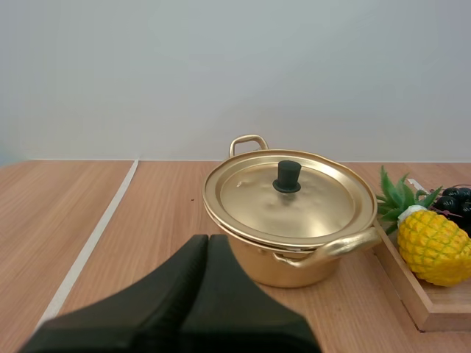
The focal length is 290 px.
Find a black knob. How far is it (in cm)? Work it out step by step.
Pixel: (287, 177)
Edges: (286, 193), (287, 160)
Span in the image = √((287 - 286)² + (193 - 160)²) = 33 px
Actual span ≈ 3.2 cm
Distance = focal length × actual span / span in the image = 290 × 3.2 / 33 = 28.1 cm
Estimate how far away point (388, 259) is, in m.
0.289
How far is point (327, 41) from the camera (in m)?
0.406
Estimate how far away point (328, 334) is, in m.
0.235
